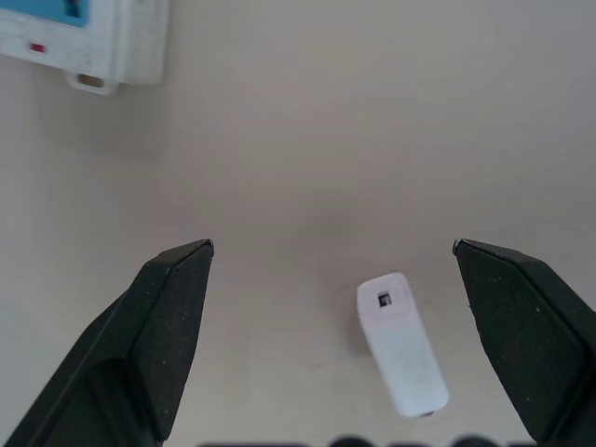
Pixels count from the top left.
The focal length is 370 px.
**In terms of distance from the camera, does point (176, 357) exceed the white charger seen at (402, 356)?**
nope

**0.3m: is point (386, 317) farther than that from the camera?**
nope

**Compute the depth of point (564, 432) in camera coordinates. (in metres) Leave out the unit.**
0.063

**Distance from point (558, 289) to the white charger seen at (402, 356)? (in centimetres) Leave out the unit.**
9.1

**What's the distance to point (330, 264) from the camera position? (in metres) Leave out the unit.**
0.167

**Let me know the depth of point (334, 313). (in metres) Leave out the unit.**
0.176

